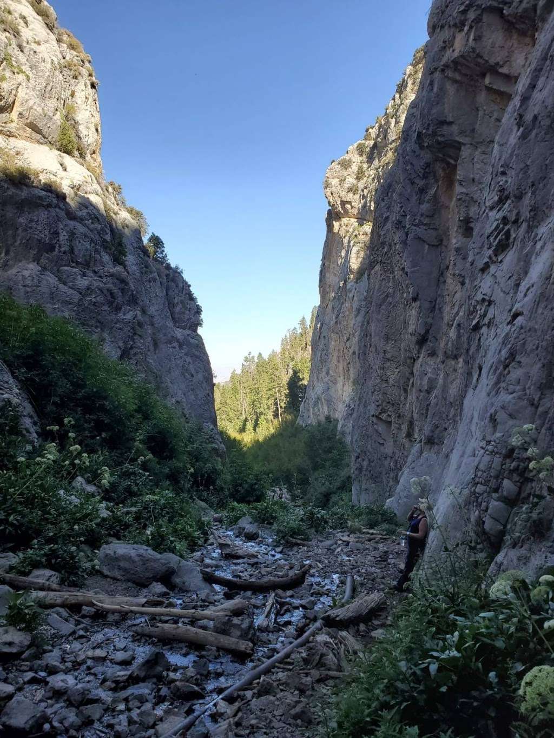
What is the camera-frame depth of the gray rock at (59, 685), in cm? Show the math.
Edge pixels: (47, 684), (76, 684)
Actual span parallel to the image plane ≈ 25.4 cm
Apparent span = 76 - 47 = 29 px
Focal length ≈ 480 px
Depth = focal length * actual span / apparent span = 480 * 25.4 / 29 = 420.4 cm
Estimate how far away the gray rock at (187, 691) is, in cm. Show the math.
Edge pixels: (170, 690), (204, 695)
Actual span parallel to the image plane ≈ 31.0 cm
Apparent span = sqrt((204 - 170)^2 + (695 - 690)^2) = 34 px
Depth = focal length * actual span / apparent span = 480 * 31.0 / 34 = 437.6 cm
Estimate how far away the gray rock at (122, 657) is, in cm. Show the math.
Edge pixels: (111, 658), (134, 658)
Actual span parallel to the image plane ≈ 23.4 cm
Apparent span = 134 - 111 = 23 px
Depth = focal length * actual span / apparent span = 480 * 23.4 / 23 = 488.3 cm
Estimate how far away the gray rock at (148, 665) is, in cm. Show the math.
Edge pixels: (134, 678), (163, 652)
Actual span parallel to the image plane ≈ 36.6 cm
Apparent span = sqrt((163 - 134)^2 + (678 - 652)^2) = 39 px
Depth = focal length * actual span / apparent span = 480 * 36.6 / 39 = 450.5 cm
